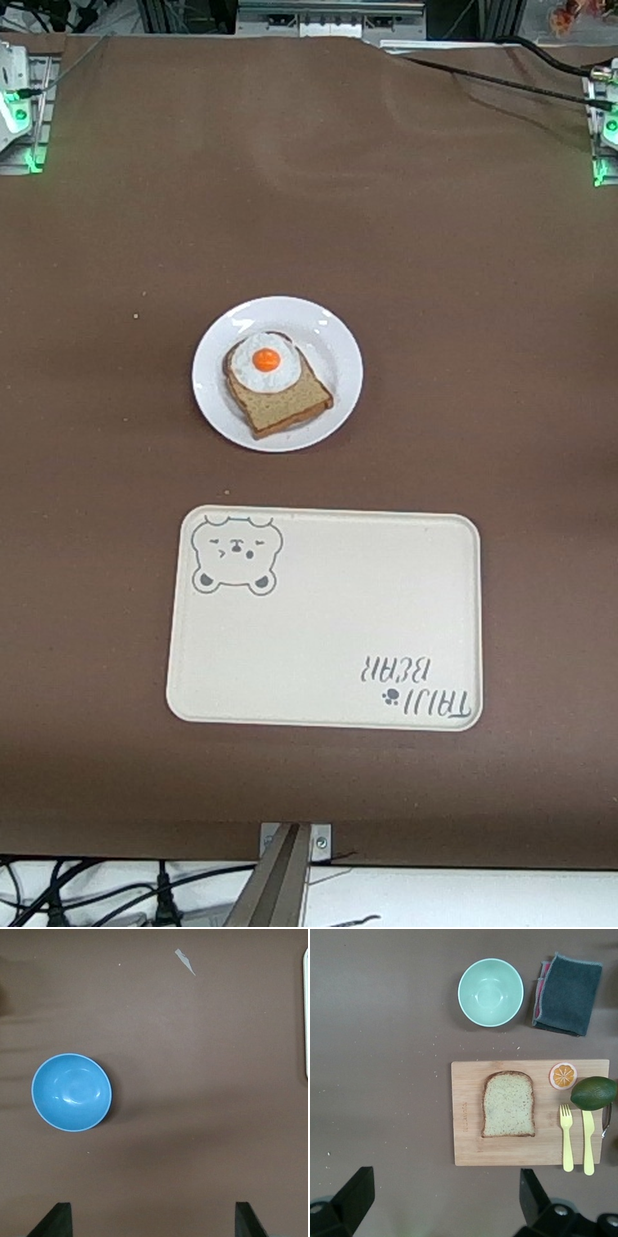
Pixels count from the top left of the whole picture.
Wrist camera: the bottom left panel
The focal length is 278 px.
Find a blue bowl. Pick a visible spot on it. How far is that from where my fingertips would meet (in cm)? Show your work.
Where the fingertips would meet: at (154, 1208), depth ≈ 16.4 cm
Blue bowl: at (71, 1092), depth ≈ 51.1 cm
Forward = object depth − fingertip depth = 51.1 − 16.4 = 34.7 cm
Right of the fingertips ≈ -17.4 cm
Down from the fingertips ≈ -8.3 cm
Distance = √(forward² + right² + down²) = √(34.7² + (-17.4)² + (-8.3)²) = 39.7 cm
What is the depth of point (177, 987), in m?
0.496
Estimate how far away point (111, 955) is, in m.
0.483
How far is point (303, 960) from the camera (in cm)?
49.4
